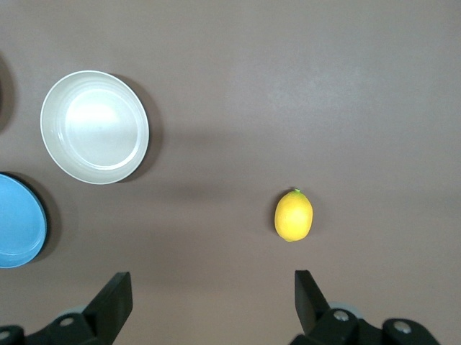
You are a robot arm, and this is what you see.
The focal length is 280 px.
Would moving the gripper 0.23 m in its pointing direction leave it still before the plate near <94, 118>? yes
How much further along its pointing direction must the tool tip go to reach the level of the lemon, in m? 0.286 m
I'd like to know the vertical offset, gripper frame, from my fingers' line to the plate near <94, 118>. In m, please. up: 0.119 m
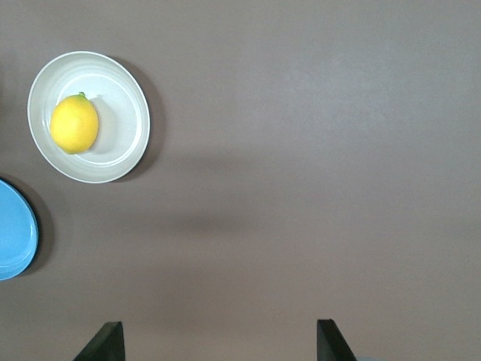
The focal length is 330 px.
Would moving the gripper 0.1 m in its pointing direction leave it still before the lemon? yes
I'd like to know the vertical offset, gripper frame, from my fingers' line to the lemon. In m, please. up: 0.144 m
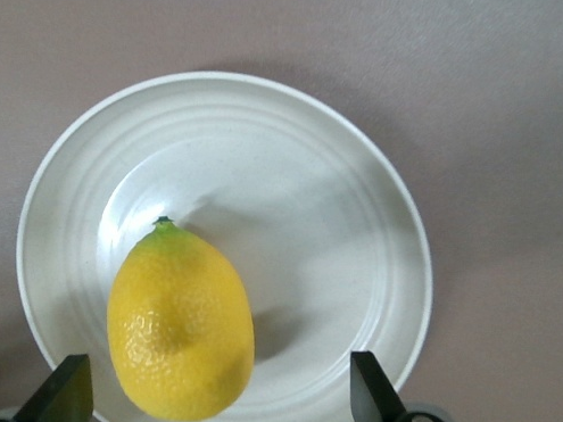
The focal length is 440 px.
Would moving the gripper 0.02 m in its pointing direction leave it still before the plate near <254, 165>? yes
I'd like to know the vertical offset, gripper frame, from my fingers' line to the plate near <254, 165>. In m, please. up: 0.069 m
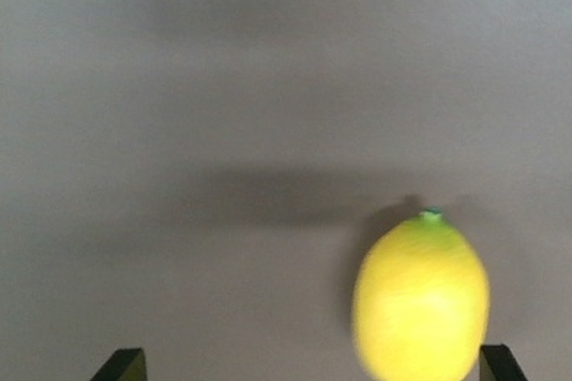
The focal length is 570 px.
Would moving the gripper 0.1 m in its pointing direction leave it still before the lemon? no
